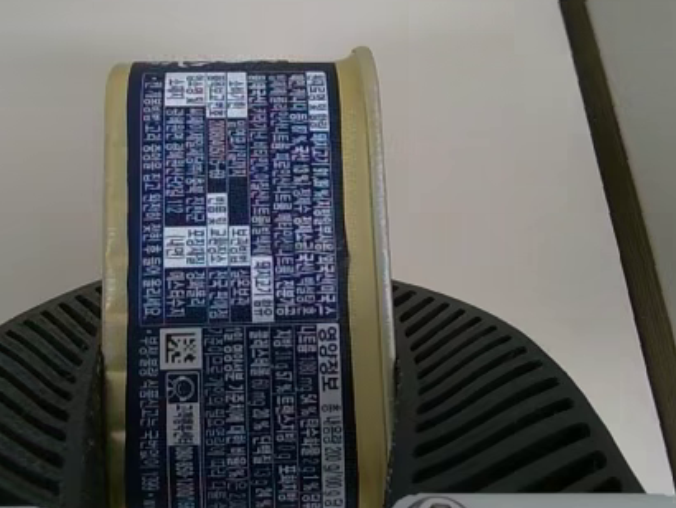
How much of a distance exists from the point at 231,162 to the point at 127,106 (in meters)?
0.019

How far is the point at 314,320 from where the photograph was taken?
101mm

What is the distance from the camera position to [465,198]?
11.21 inches

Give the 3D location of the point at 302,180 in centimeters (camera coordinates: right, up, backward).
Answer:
(-0.6, 1.2, -10.6)

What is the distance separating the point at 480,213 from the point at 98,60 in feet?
0.570

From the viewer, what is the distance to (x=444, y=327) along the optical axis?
0.110m

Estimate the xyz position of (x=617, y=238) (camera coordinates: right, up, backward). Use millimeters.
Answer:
(123, 7, -293)

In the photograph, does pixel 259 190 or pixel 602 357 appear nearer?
pixel 259 190

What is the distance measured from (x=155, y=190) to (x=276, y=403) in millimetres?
39

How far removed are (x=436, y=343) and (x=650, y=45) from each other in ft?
0.926

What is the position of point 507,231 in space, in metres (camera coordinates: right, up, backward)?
(0.073, 0.009, -0.285)

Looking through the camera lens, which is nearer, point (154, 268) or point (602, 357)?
point (154, 268)

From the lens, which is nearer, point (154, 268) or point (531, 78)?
point (154, 268)

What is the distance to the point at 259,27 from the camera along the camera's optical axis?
0.288 metres

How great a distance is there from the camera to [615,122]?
1.010 ft

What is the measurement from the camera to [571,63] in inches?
12.40

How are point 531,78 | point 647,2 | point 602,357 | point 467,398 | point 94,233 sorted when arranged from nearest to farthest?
point 467,398 → point 94,233 → point 602,357 → point 531,78 → point 647,2

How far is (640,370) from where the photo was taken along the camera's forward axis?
28.0cm

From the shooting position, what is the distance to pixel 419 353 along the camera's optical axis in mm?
102

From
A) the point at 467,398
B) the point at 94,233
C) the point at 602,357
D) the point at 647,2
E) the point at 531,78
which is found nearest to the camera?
the point at 467,398

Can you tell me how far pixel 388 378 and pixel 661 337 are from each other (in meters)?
0.228

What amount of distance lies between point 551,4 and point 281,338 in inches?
11.06

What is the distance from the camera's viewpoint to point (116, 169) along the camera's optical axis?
0.103m
